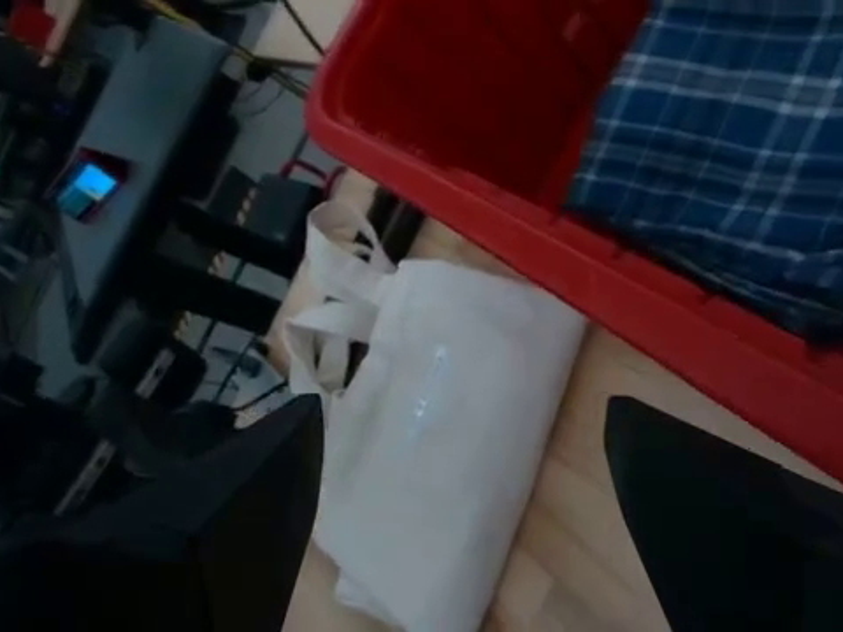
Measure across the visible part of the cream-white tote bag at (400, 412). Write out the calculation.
Actual span ≈ 31.2 cm
Opposite edges: (339, 598), (450, 263)
Apparent span = sqrt((450 - 339)^2 + (598 - 263)^2) = 353 px
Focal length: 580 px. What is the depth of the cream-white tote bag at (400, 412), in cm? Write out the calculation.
Distance from the camera = focal length * actual span / apparent span = 580 * 31.2 / 353 = 51.3 cm
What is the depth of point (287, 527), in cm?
8.5
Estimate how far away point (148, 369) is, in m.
0.351
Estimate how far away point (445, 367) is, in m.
0.481
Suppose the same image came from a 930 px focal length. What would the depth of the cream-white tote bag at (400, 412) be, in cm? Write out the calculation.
Distance from the camera = focal length * actual span / apparent span = 930 * 31.2 / 353 = 82.2 cm
